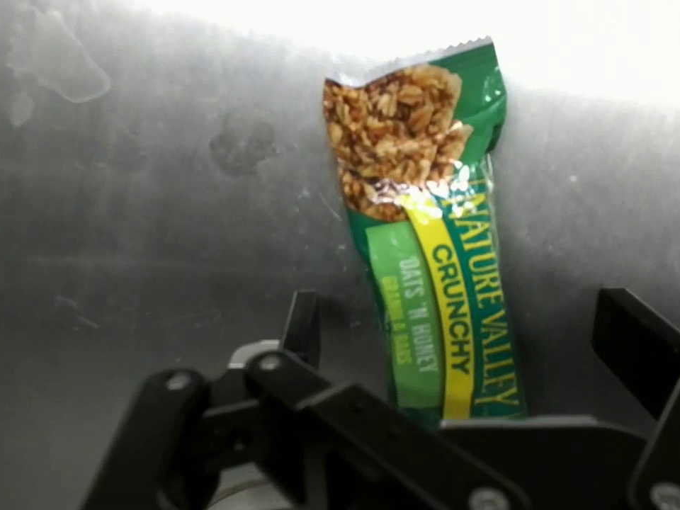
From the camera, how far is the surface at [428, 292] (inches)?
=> Approx. 5.5 inches
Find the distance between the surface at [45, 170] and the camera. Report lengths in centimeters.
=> Approx. 17.2 centimeters
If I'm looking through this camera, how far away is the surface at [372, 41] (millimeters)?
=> Approx. 154 millimeters
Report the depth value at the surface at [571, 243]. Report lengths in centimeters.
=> Approx. 15.5 centimeters
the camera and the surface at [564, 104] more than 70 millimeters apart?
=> Yes
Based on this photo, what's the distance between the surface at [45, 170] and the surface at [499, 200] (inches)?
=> Approx. 5.7 inches
